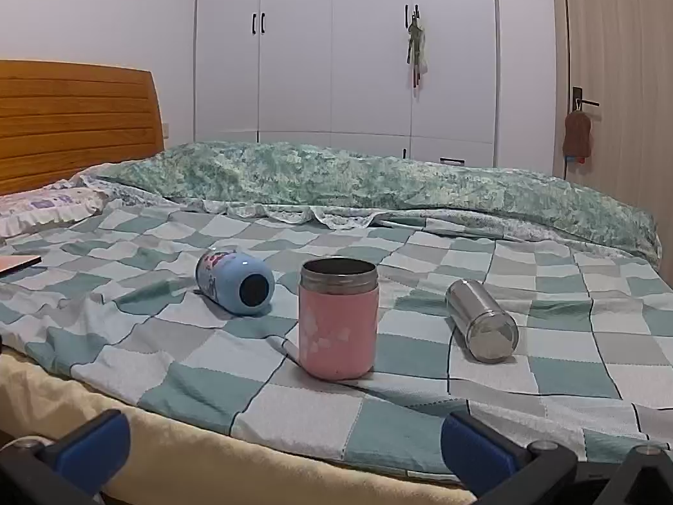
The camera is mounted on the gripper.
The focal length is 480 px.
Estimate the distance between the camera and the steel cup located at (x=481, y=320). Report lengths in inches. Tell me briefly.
Depth: 20.4 inches.
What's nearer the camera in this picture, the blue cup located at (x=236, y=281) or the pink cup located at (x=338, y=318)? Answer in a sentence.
It's the pink cup.
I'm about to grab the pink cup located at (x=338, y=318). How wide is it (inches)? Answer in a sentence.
I'd put it at 3.0 inches.
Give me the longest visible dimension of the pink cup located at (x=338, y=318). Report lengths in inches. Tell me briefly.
Best guess, 5.0 inches.
